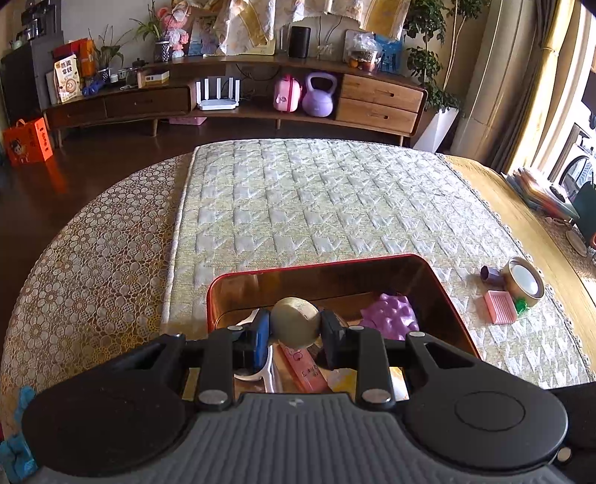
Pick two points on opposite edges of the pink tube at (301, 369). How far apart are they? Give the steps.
Actual size ≈ 1.7 cm
Endpoints: (294, 374), (315, 362)
Size in pixels = √((315 − 294)² + (374 − 362)²) = 24 px
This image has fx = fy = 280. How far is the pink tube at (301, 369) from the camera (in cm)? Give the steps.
Distance = focal length × actual size ÷ size in pixels = 280 × 1.7 ÷ 24 = 19.8 cm
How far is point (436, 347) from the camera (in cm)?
8.3
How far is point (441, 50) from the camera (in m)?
1.233
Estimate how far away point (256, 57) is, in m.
1.331
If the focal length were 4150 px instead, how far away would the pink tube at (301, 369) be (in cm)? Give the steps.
Distance = focal length × actual size ÷ size in pixels = 4150 × 1.7 ÷ 24 = 294.0 cm
